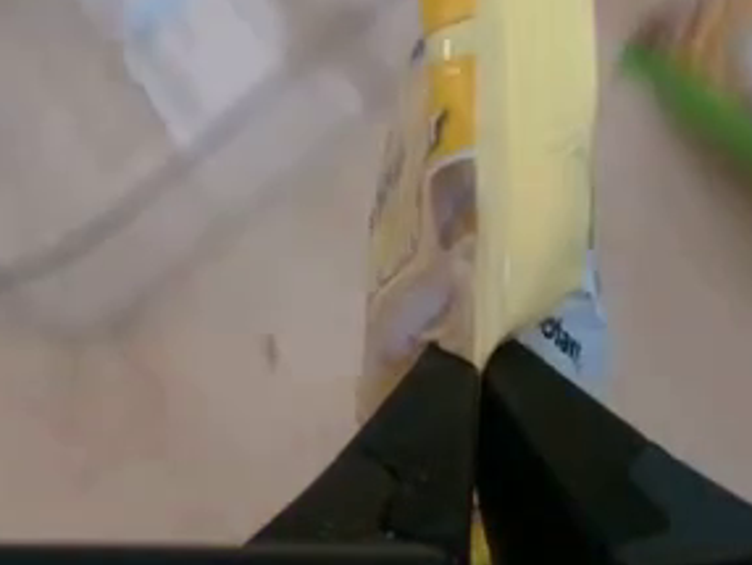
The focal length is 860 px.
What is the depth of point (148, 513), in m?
0.301
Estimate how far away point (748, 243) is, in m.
0.309
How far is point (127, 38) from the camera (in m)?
0.350
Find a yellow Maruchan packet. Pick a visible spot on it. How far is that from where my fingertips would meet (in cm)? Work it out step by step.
Where the fingertips would meet: at (462, 370), depth: about 10.9 cm
Yellow Maruchan packet: at (485, 271), depth: about 10.3 cm
Forward = object depth - fingertip depth = 10.3 - 10.9 = -0.6 cm
Right of the fingertips: about 0.2 cm
Down from the fingertips: about -1.3 cm
Straight-line distance = sqrt(forward^2 + right^2 + down^2) = sqrt((-0.6)^2 + 0.2^2 + (-1.3)^2) = 1.4 cm
